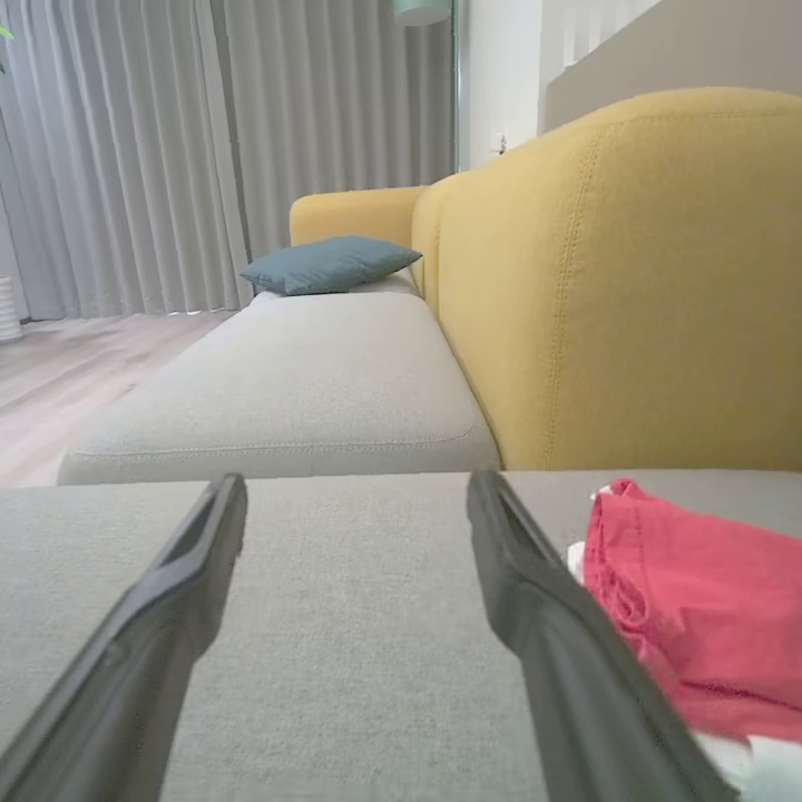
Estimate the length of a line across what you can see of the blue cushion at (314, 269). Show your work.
Real span ≈ 52.1 cm
Endpoints: (253, 283), (408, 249)
Span in the image = √((408 − 253)² + (283 − 249)²) = 159 px
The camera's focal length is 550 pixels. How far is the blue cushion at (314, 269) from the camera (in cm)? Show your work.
Distance = focal length × real span / span in the image = 550 × 52.1 / 159 = 180.2 cm
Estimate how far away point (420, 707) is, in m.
0.238
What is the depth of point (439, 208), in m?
1.564
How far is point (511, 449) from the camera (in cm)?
66.4
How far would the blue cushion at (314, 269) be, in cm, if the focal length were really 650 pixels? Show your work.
Distance = focal length × real span / span in the image = 650 × 52.1 / 159 = 213.0 cm
